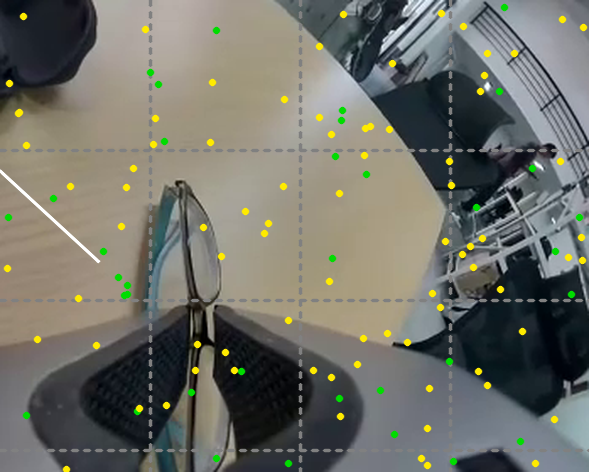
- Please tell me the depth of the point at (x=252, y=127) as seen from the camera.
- 0.233 meters
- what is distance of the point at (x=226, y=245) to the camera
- 0.161 meters
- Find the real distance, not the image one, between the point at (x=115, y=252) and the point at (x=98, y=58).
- 0.171 meters
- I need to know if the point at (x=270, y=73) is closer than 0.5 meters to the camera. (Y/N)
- Y
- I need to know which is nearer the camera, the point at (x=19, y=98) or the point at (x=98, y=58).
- the point at (x=19, y=98)
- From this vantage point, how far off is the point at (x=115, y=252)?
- 0.112 meters
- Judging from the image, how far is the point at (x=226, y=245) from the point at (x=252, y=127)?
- 0.133 meters
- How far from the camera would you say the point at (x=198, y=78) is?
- 0.209 meters
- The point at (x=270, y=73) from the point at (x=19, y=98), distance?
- 0.313 meters
